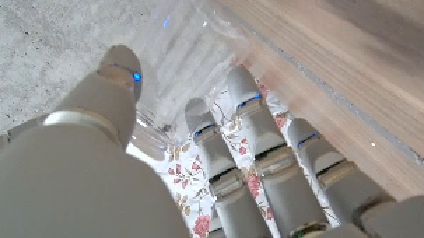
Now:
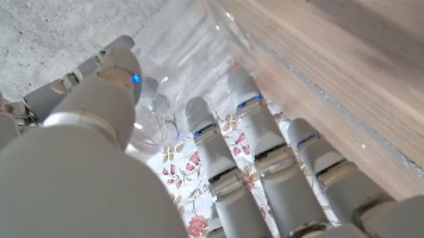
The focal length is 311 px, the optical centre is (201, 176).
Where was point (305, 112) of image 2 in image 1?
[313, 111]
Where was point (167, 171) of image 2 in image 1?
[172, 171]
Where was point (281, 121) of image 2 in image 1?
[287, 120]
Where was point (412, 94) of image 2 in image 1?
out of view
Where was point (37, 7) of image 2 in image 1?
[42, 8]
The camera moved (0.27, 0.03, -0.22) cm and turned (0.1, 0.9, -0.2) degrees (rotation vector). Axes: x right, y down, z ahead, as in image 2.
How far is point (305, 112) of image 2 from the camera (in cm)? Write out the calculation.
In image 1: (313, 111)
Lens distortion: small, but non-square pixels can throw off triangulation
Estimated depth ≈ 44.1 cm
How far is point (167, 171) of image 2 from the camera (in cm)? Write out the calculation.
In image 1: (172, 171)
Lens distortion: small
Corrected for the turn = (172, 171) rotated by (-0.1, -0.9, 0.2) degrees = (167, 171)
Disparity in x = 167 - 167 = 0 px, too small to triangulate
Estimated depth ≈ 78.9 cm
